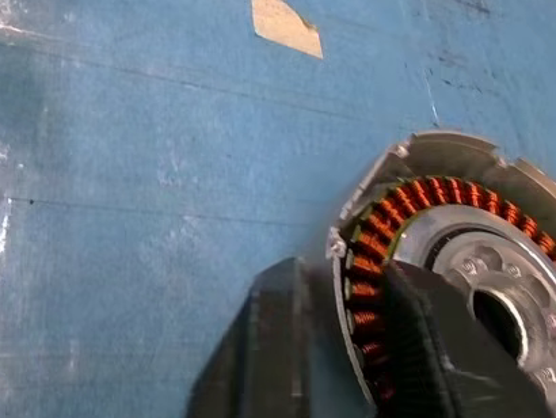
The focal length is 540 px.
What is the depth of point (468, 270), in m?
0.11
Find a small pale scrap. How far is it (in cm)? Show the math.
Location: (280, 23)
Endpoints: (251, 0), (317, 57)
Span in the image = √((317 − 251)² + (57 − 0)²) = 87 px
True span ≈ 2.8 cm
Depth = focal length × true span ÷ span in the image = 540 × 2.8 ÷ 87 = 17.4 cm
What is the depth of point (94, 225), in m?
0.12
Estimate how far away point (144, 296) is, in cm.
11.5
